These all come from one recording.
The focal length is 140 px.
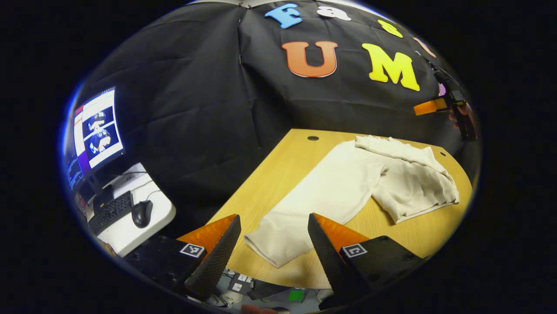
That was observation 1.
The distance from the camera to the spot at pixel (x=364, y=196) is 0.230 metres.
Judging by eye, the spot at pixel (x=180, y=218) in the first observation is 0.547 metres from the camera.
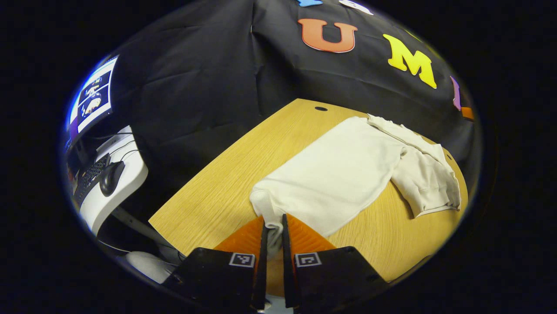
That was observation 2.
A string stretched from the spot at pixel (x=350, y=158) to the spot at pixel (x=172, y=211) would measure 0.289 metres.
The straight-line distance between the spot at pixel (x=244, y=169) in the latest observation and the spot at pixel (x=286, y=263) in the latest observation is 0.161 metres.
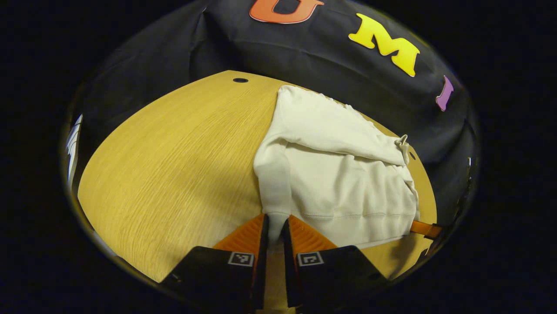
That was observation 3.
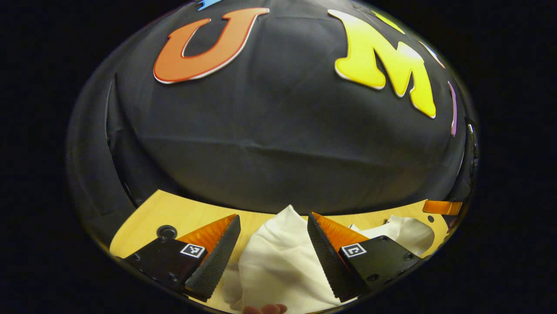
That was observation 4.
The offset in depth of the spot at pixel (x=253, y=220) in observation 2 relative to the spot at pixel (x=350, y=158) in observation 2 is -0.099 metres.
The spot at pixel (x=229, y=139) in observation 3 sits 0.196 metres from the camera.
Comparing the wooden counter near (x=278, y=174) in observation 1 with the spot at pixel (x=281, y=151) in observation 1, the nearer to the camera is the wooden counter near (x=278, y=174) in observation 1.
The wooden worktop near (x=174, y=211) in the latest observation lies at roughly 0.227 metres from the camera.
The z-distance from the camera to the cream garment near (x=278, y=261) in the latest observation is 0.178 metres.
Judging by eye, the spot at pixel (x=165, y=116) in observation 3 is 0.187 metres from the camera.
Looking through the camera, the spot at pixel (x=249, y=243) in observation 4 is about 0.208 metres away.
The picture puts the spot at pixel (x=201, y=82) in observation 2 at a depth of 0.430 metres.
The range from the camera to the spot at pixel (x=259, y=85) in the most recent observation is 0.195 metres.
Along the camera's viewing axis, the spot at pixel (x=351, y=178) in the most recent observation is 0.259 metres out.
